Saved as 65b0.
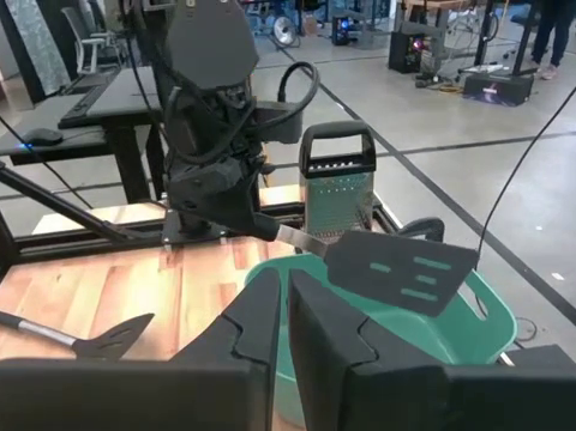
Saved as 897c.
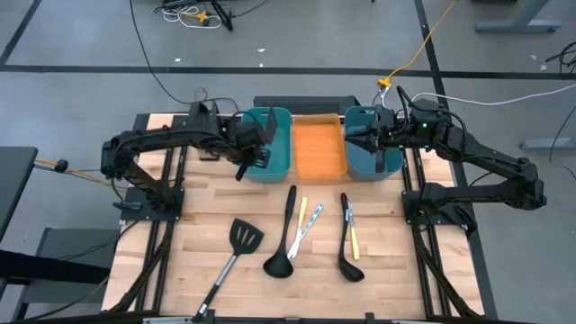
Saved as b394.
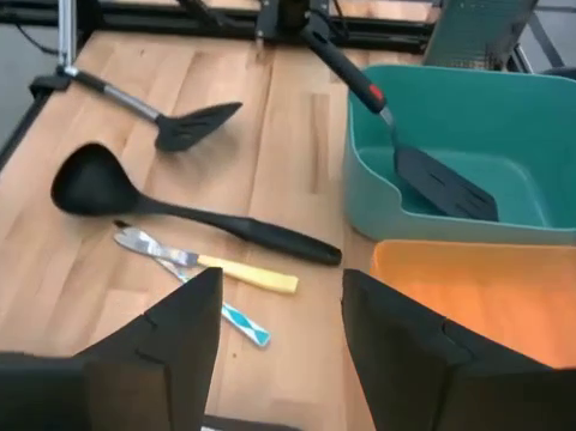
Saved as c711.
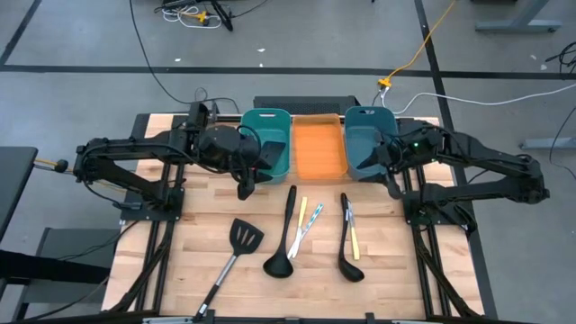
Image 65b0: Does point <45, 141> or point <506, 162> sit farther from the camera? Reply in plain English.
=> Point <506, 162> lies farther out.
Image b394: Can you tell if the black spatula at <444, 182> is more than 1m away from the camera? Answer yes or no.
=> No
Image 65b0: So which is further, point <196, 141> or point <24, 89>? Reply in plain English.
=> Point <24, 89> is more distant.
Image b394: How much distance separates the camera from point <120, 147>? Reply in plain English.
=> 0.52m.
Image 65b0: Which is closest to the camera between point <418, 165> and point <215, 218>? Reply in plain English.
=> Point <215, 218> is closest.
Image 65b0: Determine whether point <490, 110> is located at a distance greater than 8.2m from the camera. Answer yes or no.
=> No
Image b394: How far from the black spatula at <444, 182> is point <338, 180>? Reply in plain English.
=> Roughly 0.12m in a straight line.
